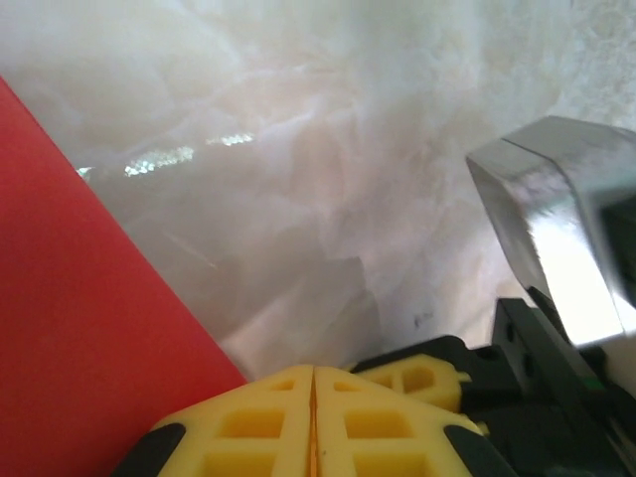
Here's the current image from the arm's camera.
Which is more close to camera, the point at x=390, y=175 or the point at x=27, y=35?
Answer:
The point at x=27, y=35
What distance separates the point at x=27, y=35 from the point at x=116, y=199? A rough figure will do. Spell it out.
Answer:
Three centimetres
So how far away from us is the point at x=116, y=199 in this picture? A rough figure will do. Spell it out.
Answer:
Eight centimetres
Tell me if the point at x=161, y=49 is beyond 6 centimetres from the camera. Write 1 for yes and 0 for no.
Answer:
1
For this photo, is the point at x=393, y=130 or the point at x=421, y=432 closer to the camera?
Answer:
The point at x=421, y=432
